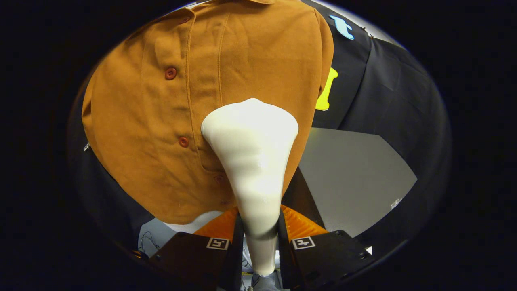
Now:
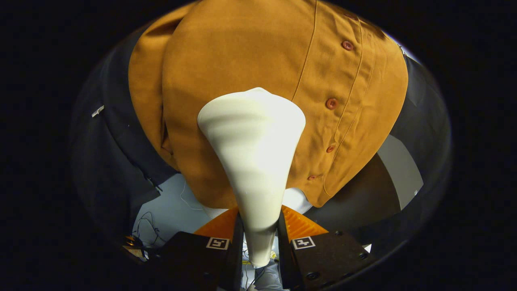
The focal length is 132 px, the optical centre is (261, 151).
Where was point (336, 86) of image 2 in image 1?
[173, 124]
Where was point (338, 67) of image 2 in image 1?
[166, 106]
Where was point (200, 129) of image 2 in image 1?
moved
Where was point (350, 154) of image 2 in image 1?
hidden
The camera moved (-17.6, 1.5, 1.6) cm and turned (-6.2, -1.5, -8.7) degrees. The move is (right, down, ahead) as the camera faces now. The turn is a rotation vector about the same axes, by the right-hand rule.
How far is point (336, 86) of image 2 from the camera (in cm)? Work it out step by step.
In image 1: (173, 124)
Lens distortion: too large to triangulate
Depth by eye ≈ 11.1 cm
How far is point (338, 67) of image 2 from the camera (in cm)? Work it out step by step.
In image 1: (166, 106)
Lens distortion: too large to triangulate
Depth by eye ≈ 9.3 cm
